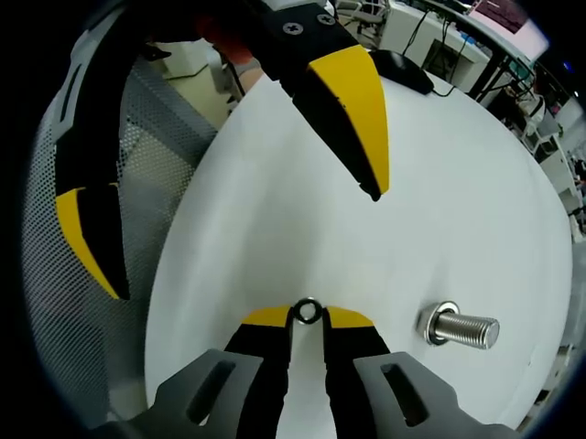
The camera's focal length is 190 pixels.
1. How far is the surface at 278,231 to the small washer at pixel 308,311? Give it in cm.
6 cm.
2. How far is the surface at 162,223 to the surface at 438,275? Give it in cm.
24 cm.
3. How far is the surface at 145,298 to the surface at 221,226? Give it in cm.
11 cm.
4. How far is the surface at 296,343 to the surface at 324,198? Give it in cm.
11 cm.
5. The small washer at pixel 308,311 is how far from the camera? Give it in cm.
12 cm.
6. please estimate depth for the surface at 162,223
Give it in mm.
144 mm.
